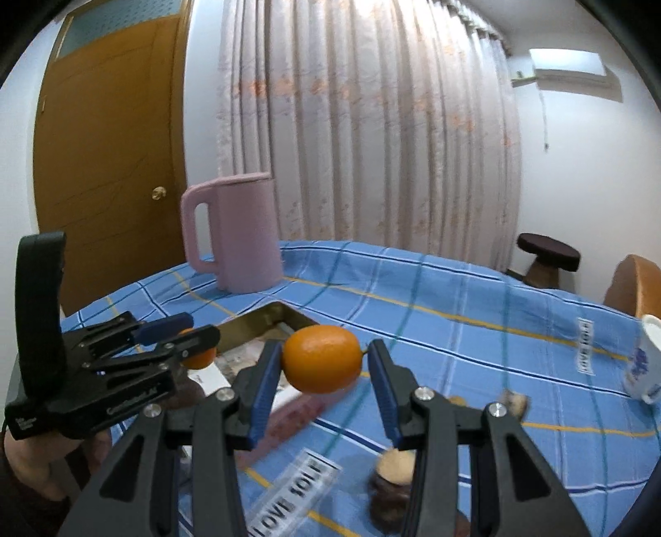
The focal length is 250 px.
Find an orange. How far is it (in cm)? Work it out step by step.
Position in the image: (322, 358)
Edge pixels: (319, 393), (324, 325)
Size in pixels = sqrt((324 - 319)^2 + (393 - 325)^2) = 68 px
Physical size ≈ 3.2 cm
Depth = focal length * physical size / size in pixels = 250 * 3.2 / 68 = 11.8 cm
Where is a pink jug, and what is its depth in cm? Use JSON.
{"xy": [246, 263], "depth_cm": 44.4}
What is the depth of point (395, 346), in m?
0.303
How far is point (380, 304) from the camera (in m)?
0.391
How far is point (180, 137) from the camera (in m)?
0.835
